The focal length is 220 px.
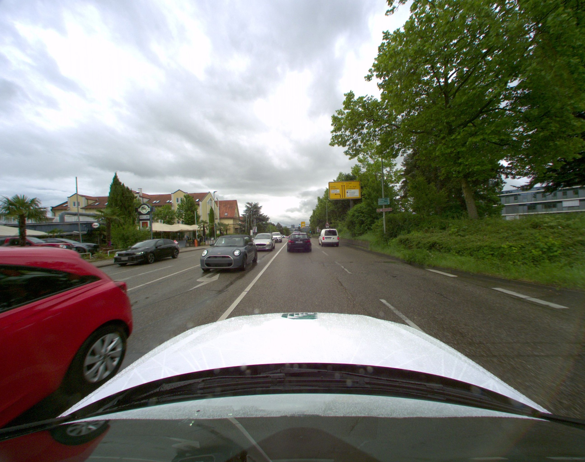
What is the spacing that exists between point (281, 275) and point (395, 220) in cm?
1097

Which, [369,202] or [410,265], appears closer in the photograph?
[410,265]

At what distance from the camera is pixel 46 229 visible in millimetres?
21861

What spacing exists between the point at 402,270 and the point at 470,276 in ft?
6.32

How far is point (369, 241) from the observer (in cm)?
1584

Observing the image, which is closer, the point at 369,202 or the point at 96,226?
the point at 369,202

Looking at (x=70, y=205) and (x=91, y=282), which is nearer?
(x=91, y=282)

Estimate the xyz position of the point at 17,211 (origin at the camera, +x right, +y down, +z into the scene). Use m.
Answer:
(-14.58, -0.96, 11.45)

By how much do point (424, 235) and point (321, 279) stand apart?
22.9ft

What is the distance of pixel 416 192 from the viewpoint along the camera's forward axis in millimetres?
14641

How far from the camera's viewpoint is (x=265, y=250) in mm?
17484

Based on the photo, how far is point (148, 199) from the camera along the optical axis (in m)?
61.2

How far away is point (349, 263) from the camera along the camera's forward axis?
10093 millimetres

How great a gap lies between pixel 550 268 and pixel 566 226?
283 cm

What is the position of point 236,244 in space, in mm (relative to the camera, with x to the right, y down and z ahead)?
(-2519, 598, 9157)

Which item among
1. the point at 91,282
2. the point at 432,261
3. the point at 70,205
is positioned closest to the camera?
the point at 91,282

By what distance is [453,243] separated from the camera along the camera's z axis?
8.79 metres

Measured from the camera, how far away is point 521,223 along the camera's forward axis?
7533mm

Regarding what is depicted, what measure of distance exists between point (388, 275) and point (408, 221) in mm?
8799

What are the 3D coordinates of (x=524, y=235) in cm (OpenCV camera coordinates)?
(698, 18, 670)

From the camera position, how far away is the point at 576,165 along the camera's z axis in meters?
15.1

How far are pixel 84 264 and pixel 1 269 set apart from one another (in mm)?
613

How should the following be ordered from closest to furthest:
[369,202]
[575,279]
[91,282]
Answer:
1. [91,282]
2. [575,279]
3. [369,202]
